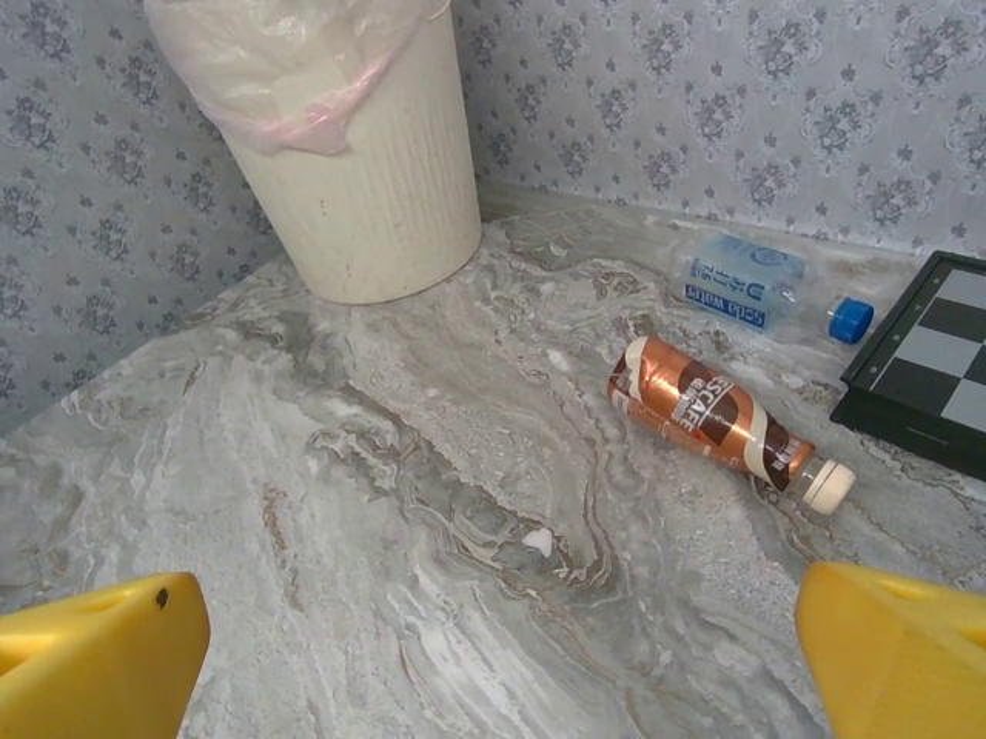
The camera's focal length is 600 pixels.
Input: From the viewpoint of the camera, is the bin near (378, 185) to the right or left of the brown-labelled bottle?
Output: left
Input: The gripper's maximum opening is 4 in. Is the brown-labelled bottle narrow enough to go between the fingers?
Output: yes
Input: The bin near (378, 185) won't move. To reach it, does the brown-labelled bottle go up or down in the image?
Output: up
